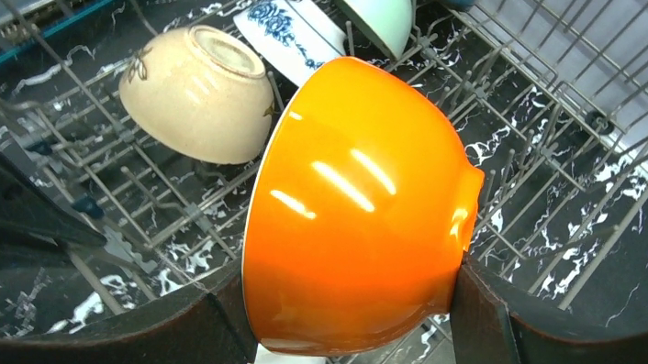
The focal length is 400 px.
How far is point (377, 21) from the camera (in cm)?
35.6
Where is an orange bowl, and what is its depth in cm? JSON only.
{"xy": [355, 206], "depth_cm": 11.0}
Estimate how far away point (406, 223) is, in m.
0.114
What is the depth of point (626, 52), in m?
0.414
